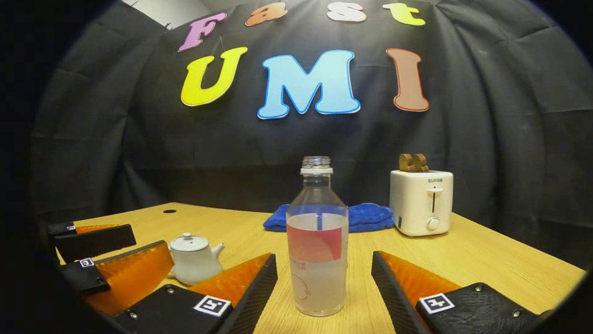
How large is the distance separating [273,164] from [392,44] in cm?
71.1

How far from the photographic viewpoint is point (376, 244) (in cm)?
35.0

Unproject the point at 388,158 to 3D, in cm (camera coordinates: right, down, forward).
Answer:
(29.6, -3.4, 58.8)

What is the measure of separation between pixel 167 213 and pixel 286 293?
2.114ft

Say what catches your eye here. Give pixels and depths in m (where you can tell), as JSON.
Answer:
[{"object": "white toaster", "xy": [423, 202], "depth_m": 0.333}, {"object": "folded blue towel", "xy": [358, 216], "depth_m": 0.474}, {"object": "teapot", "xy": [193, 259], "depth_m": 0.217}, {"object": "clear water bottle", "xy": [317, 253]}]

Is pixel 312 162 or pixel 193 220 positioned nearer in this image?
pixel 312 162

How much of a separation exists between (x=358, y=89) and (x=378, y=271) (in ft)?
2.114

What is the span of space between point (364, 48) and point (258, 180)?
69.4 centimetres

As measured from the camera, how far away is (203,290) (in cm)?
8.4

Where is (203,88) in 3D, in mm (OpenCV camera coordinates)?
(-430, -398, 754)

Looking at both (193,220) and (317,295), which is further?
(193,220)

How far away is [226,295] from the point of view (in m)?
0.082

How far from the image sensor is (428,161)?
549 mm

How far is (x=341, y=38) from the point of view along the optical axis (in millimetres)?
617

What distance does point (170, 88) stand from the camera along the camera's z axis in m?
0.815

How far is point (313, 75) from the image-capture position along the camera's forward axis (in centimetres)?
64.4

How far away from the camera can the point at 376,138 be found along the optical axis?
596 mm

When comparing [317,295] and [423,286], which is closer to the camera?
[423,286]
